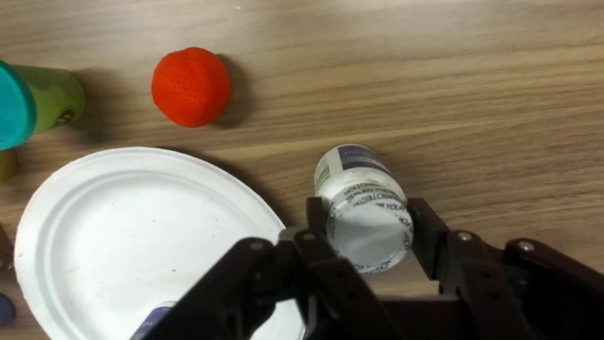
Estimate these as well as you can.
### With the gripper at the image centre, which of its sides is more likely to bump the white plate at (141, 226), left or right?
left

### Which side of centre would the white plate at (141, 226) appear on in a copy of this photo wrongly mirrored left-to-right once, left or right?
right

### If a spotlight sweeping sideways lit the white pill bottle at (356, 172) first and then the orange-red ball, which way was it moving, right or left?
left

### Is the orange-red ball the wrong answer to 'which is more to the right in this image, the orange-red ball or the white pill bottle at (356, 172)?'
yes

